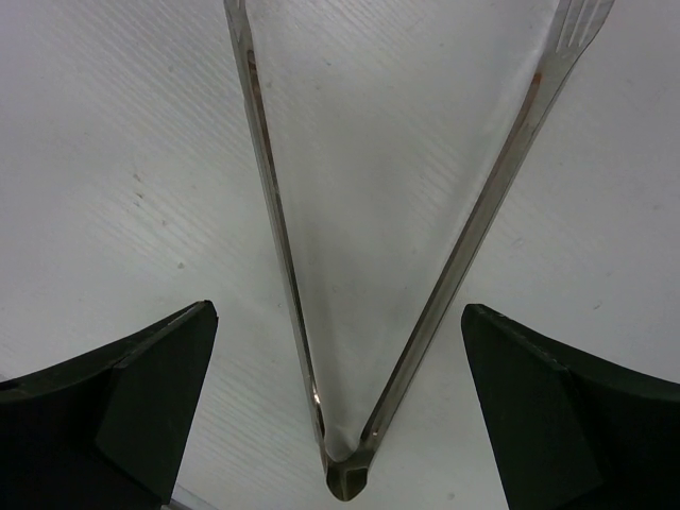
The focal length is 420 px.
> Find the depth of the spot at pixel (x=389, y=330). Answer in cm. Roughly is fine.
20
